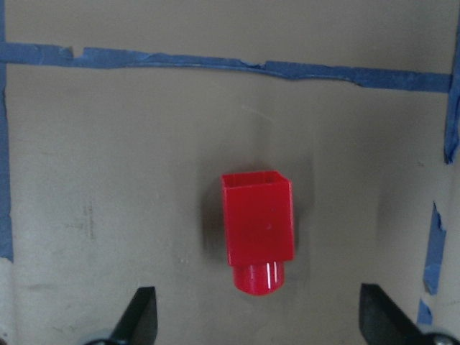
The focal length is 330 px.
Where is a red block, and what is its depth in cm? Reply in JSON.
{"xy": [257, 198], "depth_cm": 14.7}
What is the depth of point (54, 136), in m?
0.168
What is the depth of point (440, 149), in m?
0.185
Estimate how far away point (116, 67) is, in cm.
16.5
